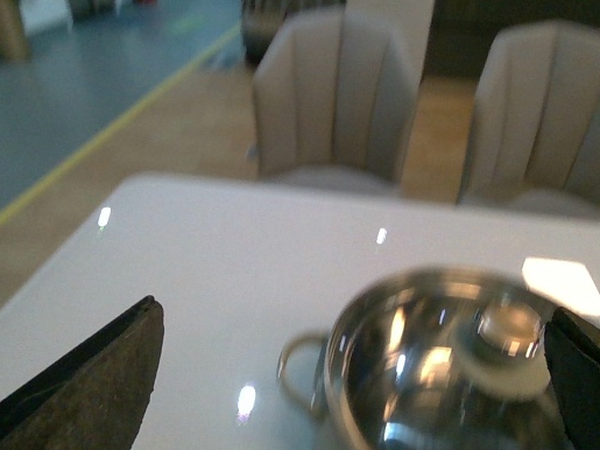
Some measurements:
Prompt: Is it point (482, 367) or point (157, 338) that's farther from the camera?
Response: Point (482, 367).

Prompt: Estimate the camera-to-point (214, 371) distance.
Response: Approx. 514 millimetres.

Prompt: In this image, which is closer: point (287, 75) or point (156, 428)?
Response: Point (156, 428).

